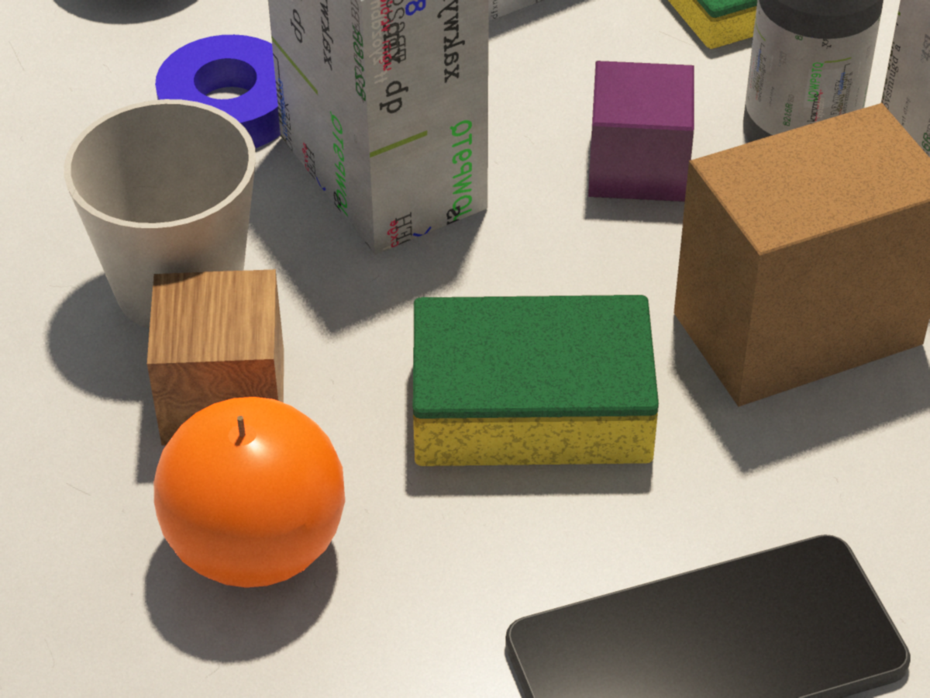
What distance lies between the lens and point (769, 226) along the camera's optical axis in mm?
846

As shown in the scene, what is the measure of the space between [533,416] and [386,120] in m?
0.157

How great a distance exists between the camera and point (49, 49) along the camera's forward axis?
1078 mm

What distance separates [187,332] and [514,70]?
0.921 feet

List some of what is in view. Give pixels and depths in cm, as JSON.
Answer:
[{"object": "cube", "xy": [642, 130], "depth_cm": 96.3}, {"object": "block", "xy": [213, 342], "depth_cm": 86.2}]

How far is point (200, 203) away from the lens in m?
0.959

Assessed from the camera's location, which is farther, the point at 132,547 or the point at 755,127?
the point at 755,127

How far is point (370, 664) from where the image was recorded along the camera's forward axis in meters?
0.815

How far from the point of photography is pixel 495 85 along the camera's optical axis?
3.466 ft

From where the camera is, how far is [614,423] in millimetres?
863

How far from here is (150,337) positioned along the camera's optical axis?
0.864m

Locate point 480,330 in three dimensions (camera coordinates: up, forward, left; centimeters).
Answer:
(0.8, 88.6, -0.7)

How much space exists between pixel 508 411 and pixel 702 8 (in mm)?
311

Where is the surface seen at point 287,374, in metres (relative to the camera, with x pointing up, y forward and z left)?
(-0.012, 0.921, 0.080)

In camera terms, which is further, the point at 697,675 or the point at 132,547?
the point at 132,547

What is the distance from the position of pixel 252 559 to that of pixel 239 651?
0.145 ft

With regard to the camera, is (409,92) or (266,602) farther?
(409,92)

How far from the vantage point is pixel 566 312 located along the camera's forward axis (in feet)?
2.930
